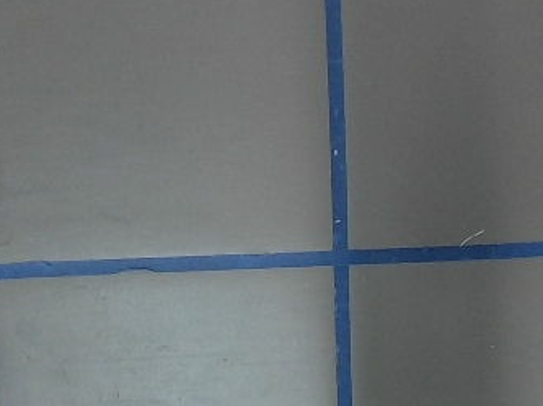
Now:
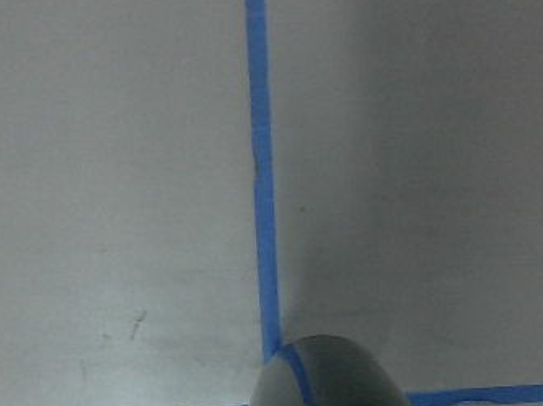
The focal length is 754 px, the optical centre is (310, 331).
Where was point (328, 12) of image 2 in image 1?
out of view
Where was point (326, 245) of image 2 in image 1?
[3, 134]
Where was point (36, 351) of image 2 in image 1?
out of view
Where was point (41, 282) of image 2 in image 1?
out of view
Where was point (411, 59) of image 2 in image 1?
out of view
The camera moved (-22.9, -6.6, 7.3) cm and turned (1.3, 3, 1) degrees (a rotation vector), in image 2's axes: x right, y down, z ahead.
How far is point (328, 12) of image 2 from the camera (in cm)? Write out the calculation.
In image 1: out of view, so can't triangulate
Depth by eye ≈ 37.7 cm
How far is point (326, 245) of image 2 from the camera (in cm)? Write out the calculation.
In image 1: (3, 134)
Lens distortion: small
Without the rotation = (3, 134) rotated by (-1.3, -3, -1) degrees = (-46, 154)
Parallax in x = -46 - 326 = -372 px
Pixels from centre = -46 - 310 = -356 px
Depth = (focal length * move right - pixels from centre * move ahead) / parallax = (754 * (-22.9) - (-356) * 7.3) / (-372) = (-17266.6 - (-2598.8)) / (-372) = -14667.8 / (-372) = 39.4 cm
